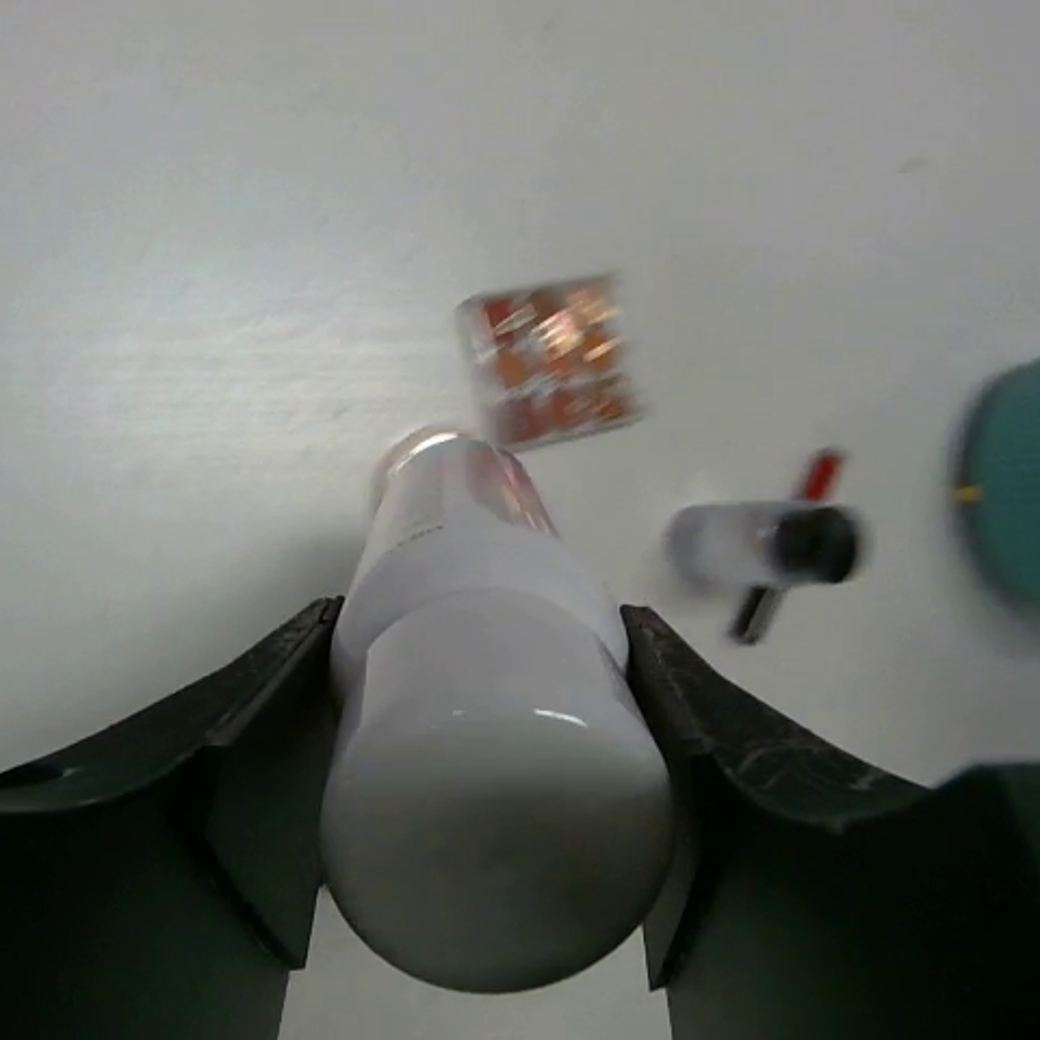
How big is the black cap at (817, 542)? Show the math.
Actual size ≈ 2.8 cm
Edge pixels: (817, 508), (817, 581)
Apparent size = 581 - 508 = 73 px
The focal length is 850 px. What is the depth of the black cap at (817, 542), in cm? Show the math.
Distance from the camera = focal length · actual size / apparent size = 850 · 2.8 / 73 = 32.6 cm
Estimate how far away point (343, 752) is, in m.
0.094
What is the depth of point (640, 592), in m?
0.392
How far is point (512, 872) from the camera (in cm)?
9.4
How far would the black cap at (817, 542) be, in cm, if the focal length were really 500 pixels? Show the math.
Distance from the camera = focal length · actual size / apparent size = 500 · 2.8 / 73 = 19.2 cm
